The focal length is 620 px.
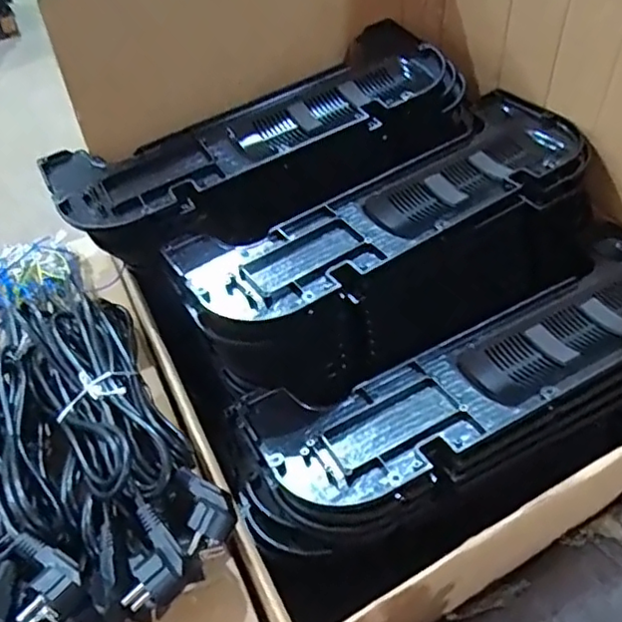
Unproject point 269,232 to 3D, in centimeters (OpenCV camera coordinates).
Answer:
(-4.3, -8.2, 64.4)

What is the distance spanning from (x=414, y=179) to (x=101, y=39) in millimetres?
361

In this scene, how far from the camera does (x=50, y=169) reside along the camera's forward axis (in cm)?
69.5

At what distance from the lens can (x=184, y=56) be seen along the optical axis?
696mm

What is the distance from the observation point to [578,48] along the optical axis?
67.7cm

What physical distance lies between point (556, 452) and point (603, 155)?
0.357 m

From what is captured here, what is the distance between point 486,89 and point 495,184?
0.205 m

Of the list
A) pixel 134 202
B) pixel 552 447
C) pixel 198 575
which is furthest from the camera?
pixel 134 202

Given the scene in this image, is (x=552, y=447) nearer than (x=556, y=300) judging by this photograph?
Yes

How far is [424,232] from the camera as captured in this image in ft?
2.043

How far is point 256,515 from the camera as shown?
0.583 meters

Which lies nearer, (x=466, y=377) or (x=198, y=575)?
(x=198, y=575)

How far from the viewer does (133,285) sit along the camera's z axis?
0.691m

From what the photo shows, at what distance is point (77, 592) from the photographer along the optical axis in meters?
0.437

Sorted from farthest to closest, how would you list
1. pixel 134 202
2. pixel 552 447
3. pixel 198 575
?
pixel 134 202 > pixel 552 447 > pixel 198 575

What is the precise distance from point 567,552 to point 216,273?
429 mm

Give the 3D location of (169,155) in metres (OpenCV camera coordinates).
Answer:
(-0.157, -0.174, 0.686)

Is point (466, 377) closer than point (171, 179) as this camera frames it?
Yes

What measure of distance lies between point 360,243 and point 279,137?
18.2cm

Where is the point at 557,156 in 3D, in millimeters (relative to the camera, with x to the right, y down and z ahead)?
(271, -169, 681)

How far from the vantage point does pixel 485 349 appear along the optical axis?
0.625 m

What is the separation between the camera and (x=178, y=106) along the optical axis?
73.5 centimetres

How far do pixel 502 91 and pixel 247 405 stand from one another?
1.720ft
